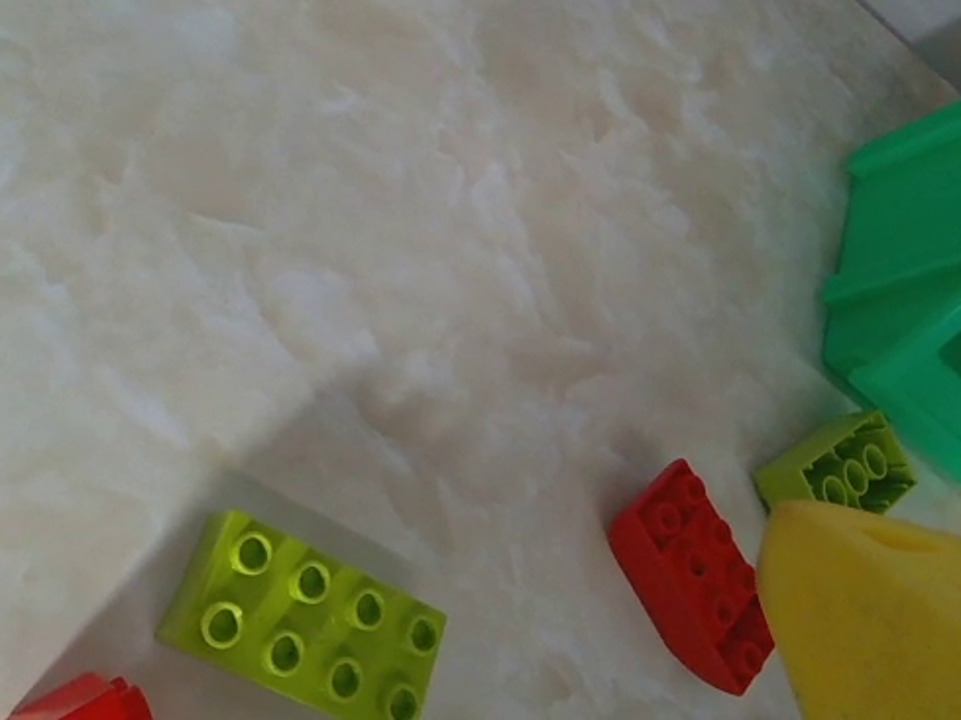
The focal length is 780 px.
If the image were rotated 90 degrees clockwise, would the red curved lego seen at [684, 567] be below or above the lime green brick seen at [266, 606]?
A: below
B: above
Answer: A
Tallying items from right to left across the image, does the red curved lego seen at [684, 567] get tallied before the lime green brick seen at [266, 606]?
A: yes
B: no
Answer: A
